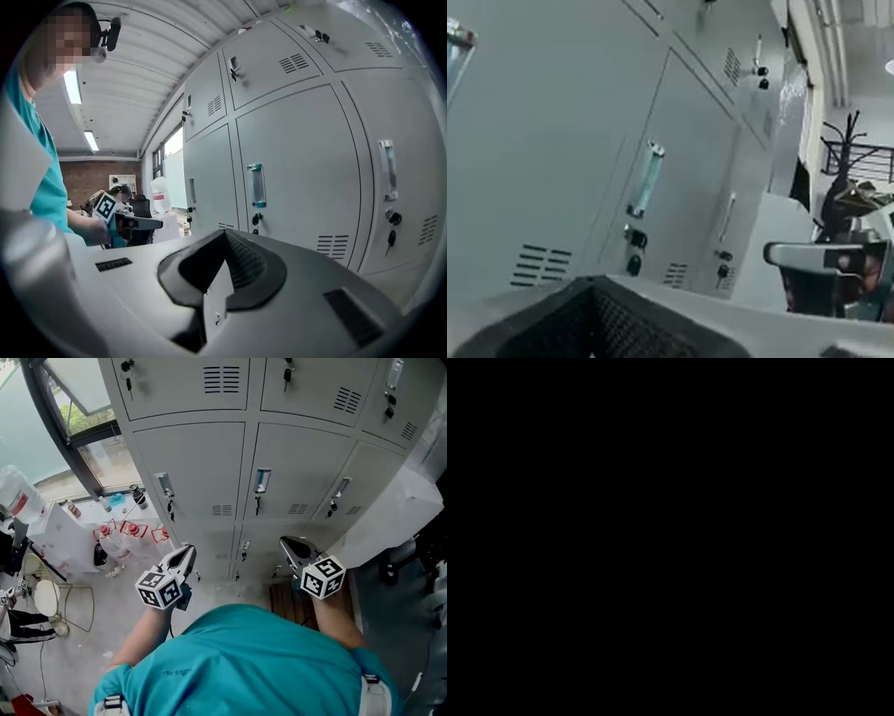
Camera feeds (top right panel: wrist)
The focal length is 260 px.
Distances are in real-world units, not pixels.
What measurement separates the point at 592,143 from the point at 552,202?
0.082 meters

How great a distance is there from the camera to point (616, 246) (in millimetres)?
357

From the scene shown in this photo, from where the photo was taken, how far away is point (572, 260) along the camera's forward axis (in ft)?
0.976

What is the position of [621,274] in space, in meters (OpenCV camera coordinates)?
(-0.067, 0.144, 0.378)

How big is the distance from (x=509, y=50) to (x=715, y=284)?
67.8 cm

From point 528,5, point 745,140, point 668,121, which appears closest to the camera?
point 528,5

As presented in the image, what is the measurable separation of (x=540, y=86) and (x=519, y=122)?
0.044 meters

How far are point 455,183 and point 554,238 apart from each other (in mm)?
129

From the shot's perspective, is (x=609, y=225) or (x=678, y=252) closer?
(x=609, y=225)

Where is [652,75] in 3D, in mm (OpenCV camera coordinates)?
(-21, -147, 354)

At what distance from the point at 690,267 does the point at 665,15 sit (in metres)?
0.472

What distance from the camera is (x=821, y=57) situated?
4.911m

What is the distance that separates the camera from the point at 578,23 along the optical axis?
24.4 centimetres

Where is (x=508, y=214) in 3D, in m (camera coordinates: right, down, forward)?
(-0.156, 0.039, 0.221)

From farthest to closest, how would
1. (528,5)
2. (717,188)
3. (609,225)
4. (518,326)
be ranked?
1. (717,188)
2. (609,225)
3. (528,5)
4. (518,326)

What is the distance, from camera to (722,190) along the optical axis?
0.596 m

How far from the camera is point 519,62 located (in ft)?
0.659

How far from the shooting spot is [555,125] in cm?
24.7

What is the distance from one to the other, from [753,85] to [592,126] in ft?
1.723

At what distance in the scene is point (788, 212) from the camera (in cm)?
78.8

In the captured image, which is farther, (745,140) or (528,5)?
(745,140)

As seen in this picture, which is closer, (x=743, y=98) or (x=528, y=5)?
(x=528, y=5)

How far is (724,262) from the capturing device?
0.684 m
